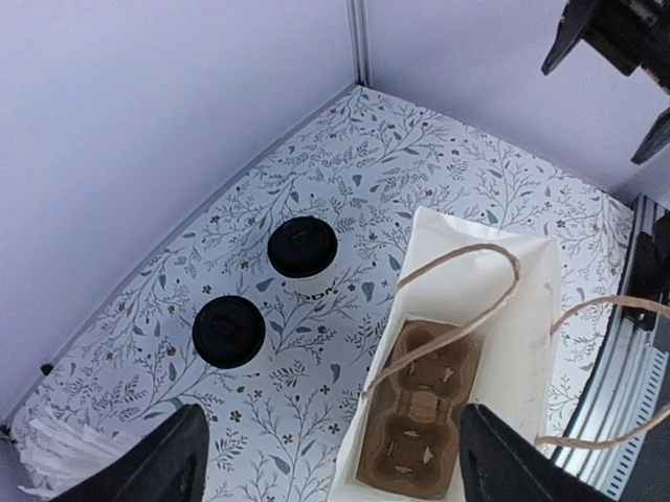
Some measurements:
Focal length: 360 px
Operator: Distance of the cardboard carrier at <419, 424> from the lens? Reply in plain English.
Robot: The cardboard carrier at <419, 424> lies at roughly 37.6 cm from the camera.
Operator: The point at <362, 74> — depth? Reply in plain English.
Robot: The distance from the camera to the point at <362, 74> is 85.5 cm.
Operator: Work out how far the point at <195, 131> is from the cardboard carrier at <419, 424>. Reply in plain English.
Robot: A string stretched from the point at <195, 131> to the cardboard carrier at <419, 424> would measure 57.6 cm.
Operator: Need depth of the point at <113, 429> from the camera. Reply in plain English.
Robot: Looking through the camera, the point at <113, 429> is about 43.3 cm away.
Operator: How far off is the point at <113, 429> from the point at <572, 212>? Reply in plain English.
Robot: A string stretched from the point at <572, 212> to the point at <113, 429> would measure 86.4 cm.
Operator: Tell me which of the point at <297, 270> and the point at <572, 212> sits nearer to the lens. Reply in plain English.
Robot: Measured from the camera, the closer of the point at <297, 270> and the point at <572, 212> is the point at <297, 270>.
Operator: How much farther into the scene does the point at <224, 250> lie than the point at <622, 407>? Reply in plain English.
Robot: The range offset of the point at <224, 250> beyond the point at <622, 407> is 23.5 cm.
